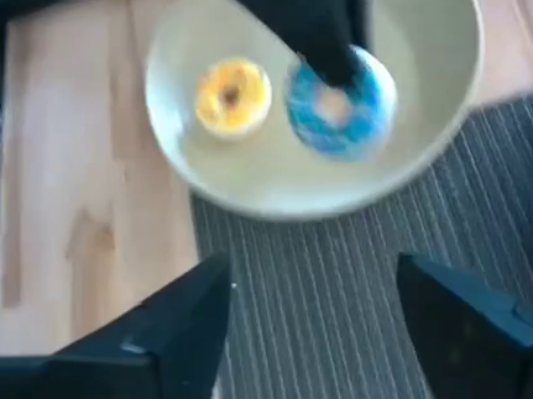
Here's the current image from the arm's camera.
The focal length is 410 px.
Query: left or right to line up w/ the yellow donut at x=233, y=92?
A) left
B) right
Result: A
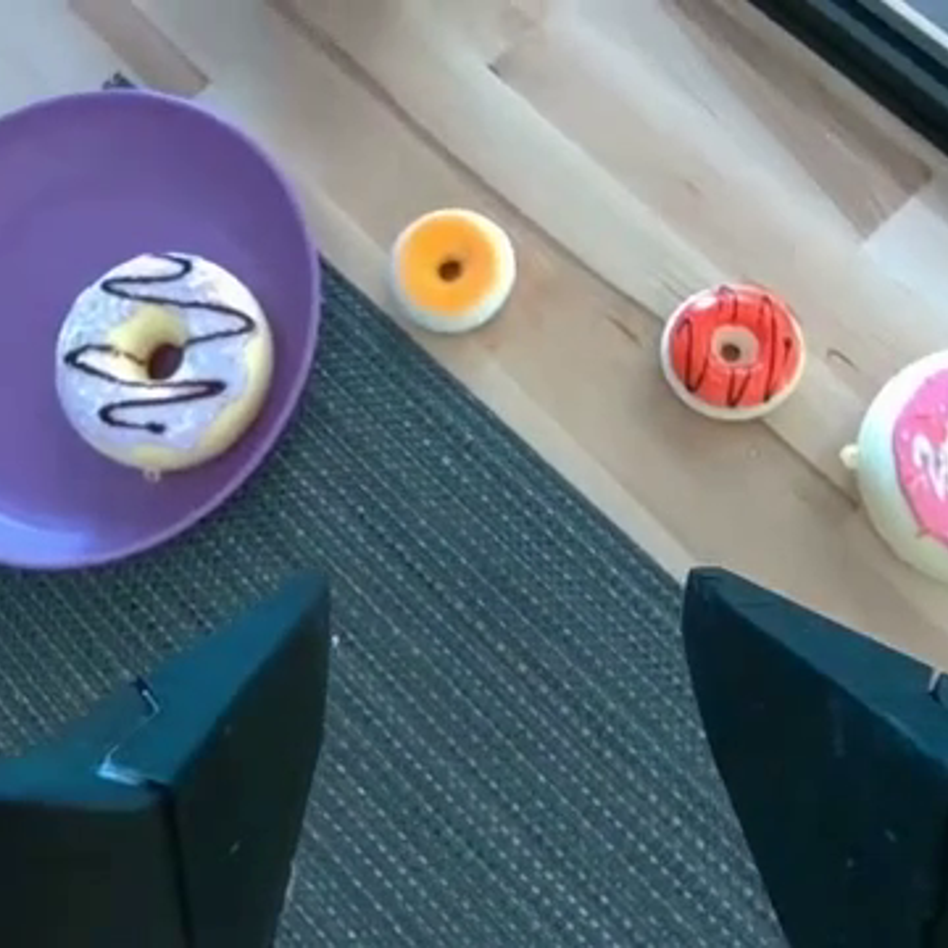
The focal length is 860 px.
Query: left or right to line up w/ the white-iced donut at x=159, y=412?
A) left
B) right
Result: A
